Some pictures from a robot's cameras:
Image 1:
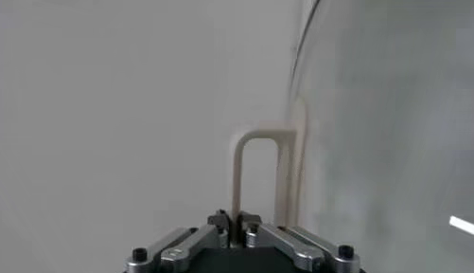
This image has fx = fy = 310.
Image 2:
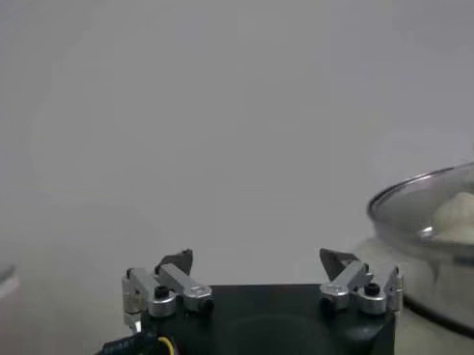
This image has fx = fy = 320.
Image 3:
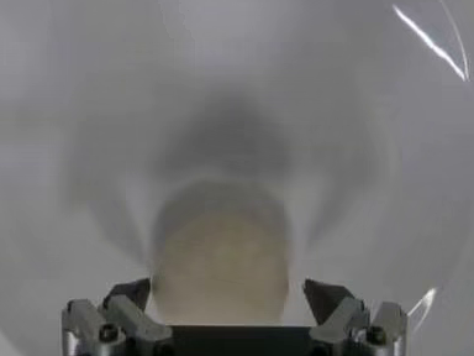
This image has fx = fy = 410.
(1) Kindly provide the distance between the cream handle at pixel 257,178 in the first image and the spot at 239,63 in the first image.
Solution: 8.4 inches
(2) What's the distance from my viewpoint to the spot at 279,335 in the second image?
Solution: 5.2 inches
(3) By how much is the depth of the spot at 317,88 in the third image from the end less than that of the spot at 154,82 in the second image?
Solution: 6.0 inches
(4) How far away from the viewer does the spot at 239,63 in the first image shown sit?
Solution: 21.6 inches
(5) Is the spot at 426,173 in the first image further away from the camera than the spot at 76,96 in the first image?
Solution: no
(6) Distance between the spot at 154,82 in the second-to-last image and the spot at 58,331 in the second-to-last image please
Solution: 20.1 inches
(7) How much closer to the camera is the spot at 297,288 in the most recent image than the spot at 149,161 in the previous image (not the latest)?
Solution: 12.4 inches
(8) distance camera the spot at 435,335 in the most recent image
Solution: 11.2 inches
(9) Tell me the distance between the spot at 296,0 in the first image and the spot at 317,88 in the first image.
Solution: 7.9 inches
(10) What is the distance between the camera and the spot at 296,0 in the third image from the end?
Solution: 21.1 inches
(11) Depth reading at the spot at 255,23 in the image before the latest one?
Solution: 22.5 inches
